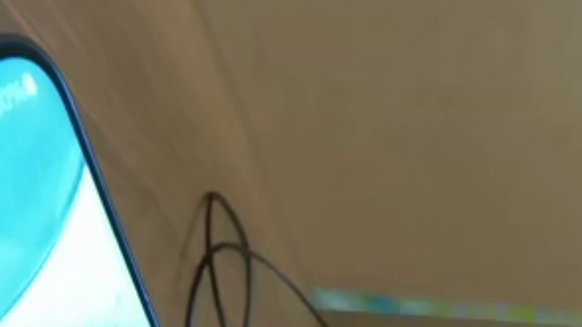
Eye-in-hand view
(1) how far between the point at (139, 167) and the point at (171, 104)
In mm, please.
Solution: Around 63 mm.
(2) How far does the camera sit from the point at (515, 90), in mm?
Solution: Roughly 541 mm.
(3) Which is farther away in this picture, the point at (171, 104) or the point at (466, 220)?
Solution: The point at (466, 220) sits farther back.
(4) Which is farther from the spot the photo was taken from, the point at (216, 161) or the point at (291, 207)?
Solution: The more distant is the point at (291, 207).
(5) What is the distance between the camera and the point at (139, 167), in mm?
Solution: Looks like 416 mm.
